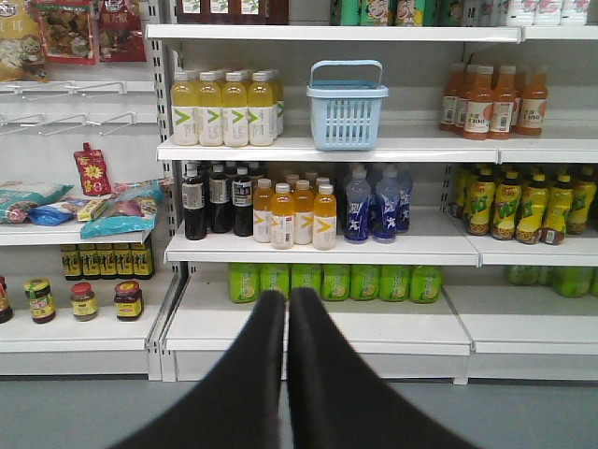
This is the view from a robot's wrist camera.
Depth to the spot at 480,362, please. Report lengths in m.

The z-distance from the camera to the spot at 480,362 is 1.37m.

Give a pixel on any bottle labels, and its distance along the optical axis in m.

211,123, 1.18m

distance from camera to the spot at 445,384? Report lengths in m.

In this image, the depth of the spot at 445,384 is roughly 1.40m.

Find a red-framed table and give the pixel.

There isn't a red-framed table in this view.

